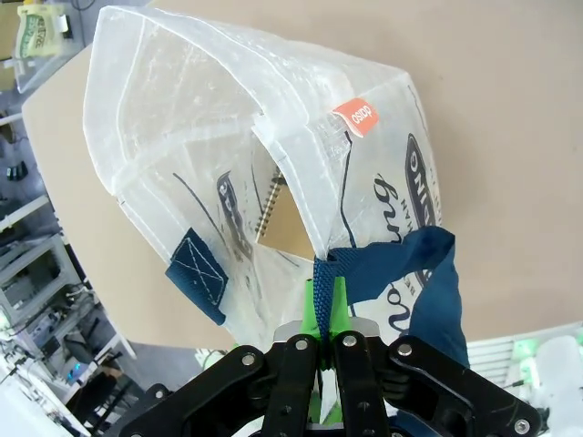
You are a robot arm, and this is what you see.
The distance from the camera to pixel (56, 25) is 115.3 cm.
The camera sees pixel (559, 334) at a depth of 55.5 cm.
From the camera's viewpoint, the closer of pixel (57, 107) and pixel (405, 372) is pixel (405, 372).
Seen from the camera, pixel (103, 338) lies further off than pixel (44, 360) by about 51.4 cm.
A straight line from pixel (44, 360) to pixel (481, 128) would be 273.3 cm long.
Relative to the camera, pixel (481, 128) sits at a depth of 33.2 cm.
